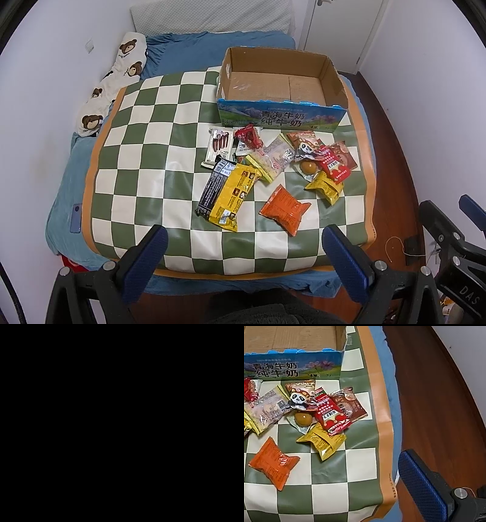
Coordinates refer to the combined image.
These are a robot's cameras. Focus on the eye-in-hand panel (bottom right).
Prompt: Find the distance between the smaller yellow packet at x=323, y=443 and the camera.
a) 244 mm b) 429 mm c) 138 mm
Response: b

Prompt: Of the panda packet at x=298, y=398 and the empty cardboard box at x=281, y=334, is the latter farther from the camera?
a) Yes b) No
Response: a

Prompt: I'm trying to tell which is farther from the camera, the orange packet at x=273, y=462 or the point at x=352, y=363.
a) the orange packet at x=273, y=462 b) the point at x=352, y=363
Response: b

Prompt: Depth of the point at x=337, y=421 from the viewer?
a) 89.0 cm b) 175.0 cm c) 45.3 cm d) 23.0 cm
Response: c

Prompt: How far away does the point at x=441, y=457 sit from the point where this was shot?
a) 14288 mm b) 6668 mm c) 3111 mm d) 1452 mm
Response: d

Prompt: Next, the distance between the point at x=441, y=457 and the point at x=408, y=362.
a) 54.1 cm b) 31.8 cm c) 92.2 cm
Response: c

